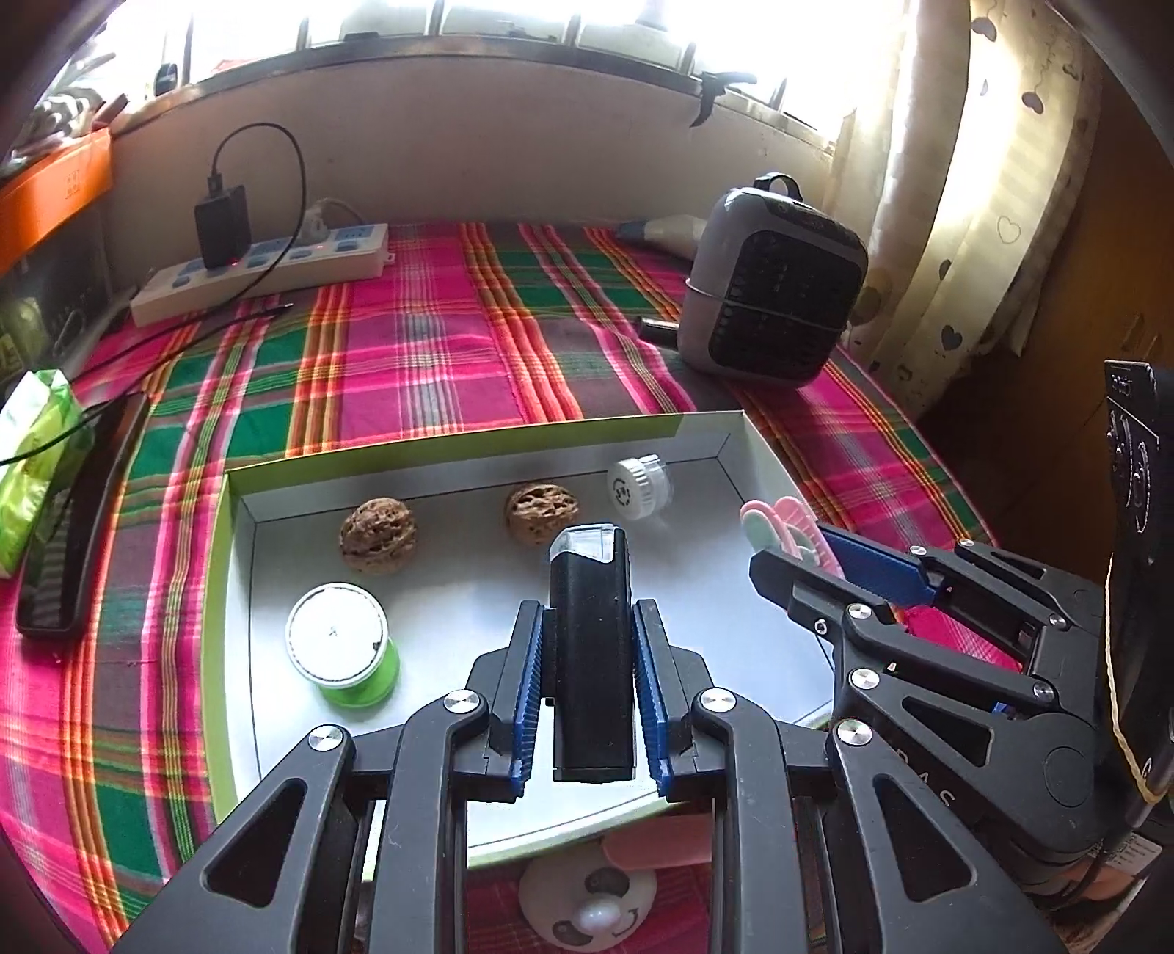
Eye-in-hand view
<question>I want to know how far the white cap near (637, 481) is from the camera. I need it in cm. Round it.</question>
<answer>19cm</answer>
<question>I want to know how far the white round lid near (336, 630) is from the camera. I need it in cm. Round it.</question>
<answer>12cm</answer>
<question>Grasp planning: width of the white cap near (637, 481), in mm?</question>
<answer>27mm</answer>
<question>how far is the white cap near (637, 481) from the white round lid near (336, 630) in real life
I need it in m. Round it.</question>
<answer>0.13m</answer>
